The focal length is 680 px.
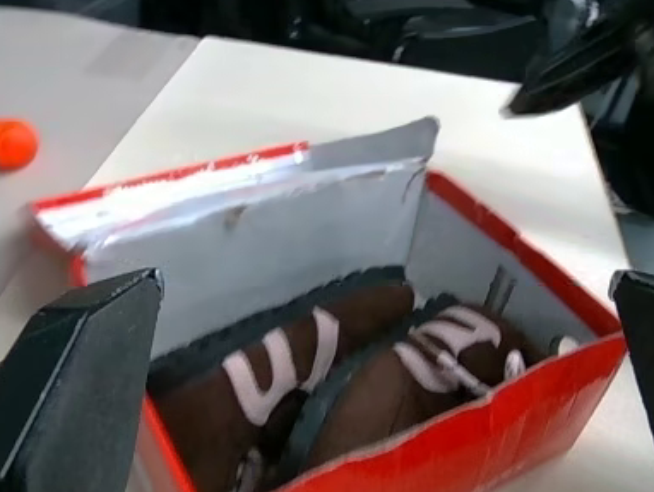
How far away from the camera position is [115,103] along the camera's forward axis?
1.915ft

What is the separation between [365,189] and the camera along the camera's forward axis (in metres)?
0.36

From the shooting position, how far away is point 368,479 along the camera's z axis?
23.3cm

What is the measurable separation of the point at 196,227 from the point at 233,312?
5.7cm

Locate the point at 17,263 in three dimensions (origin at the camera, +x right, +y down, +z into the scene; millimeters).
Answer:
(-187, 11, 408)

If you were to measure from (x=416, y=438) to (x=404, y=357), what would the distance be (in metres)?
0.06

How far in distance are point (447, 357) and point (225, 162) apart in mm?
166

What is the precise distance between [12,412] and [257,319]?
0.25 meters

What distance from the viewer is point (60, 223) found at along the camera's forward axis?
1.094ft

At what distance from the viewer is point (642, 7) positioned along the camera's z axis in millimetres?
322

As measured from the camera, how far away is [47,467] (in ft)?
0.21

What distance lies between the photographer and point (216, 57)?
0.68 m

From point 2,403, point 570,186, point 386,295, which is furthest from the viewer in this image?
point 570,186

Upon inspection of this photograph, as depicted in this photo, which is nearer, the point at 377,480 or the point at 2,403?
the point at 2,403

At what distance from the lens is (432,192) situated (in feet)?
1.23

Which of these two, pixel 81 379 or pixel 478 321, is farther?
pixel 478 321

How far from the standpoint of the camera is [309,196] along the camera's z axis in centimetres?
34.5

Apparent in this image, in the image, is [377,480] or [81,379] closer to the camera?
[81,379]

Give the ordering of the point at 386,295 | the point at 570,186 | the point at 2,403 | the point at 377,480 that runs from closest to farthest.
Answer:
the point at 2,403 < the point at 377,480 < the point at 386,295 < the point at 570,186

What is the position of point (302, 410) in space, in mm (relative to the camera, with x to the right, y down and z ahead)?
(-10, 68, 274)

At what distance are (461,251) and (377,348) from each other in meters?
0.10

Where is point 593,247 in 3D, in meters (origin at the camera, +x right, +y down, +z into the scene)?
(0.186, 0.002, 0.466)

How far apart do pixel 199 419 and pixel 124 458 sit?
0.19 m
